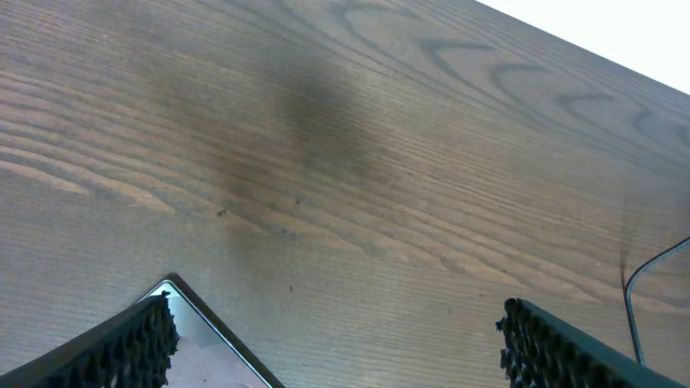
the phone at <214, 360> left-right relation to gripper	Left
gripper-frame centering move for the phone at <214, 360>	9.9 centimeters left, 15.3 centimeters down
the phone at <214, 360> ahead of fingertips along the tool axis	10.7 centimeters
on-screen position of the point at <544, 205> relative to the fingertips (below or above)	Above
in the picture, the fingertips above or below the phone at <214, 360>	Above
